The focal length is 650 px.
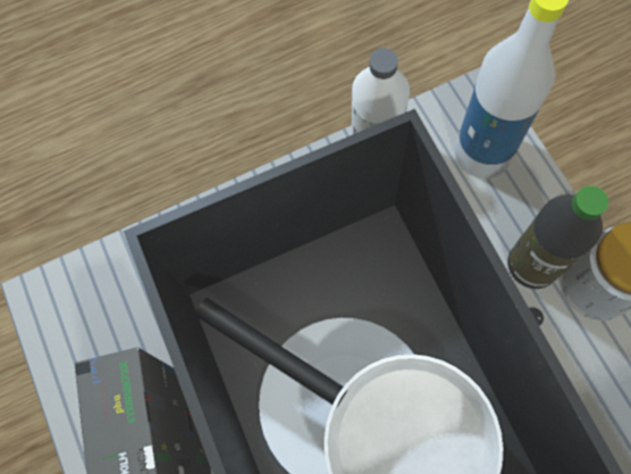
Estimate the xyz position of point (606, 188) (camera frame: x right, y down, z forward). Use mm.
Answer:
(675, -113, 1500)

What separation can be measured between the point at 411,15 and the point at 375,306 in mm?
1121

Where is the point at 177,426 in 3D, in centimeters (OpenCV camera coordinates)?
(-13.3, 18.3, 63.0)

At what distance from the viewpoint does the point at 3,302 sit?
57.96 inches

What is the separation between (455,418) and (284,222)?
28.7 cm

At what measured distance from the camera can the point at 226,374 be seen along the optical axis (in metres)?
0.771

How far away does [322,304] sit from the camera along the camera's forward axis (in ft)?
2.605

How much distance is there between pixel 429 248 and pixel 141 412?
14.78 inches

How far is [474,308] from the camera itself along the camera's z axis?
0.683 metres

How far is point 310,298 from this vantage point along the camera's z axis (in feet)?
2.615

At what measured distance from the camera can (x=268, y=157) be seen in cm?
156.4

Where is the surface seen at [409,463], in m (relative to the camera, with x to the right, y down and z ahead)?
(0.102, 0.245, 0.705)

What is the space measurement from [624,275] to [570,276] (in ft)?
0.304

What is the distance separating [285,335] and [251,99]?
3.156 feet

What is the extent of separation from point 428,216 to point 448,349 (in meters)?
0.171

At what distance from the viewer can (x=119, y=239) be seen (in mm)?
837

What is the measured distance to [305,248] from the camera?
0.819m

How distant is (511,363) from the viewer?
641 millimetres
